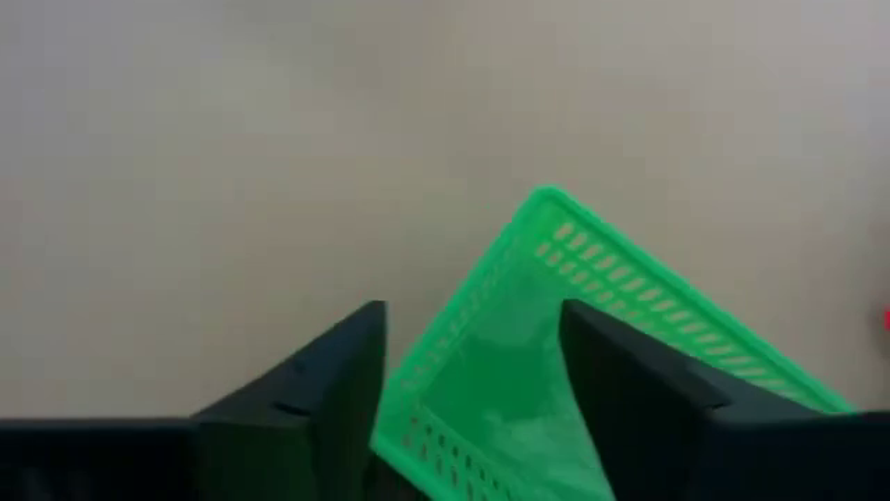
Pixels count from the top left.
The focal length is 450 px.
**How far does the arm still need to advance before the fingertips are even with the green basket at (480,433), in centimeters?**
7.3 centimeters

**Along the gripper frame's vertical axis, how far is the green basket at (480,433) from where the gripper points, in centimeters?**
down 9.9 centimeters

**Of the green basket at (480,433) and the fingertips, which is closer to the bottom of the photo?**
the green basket at (480,433)

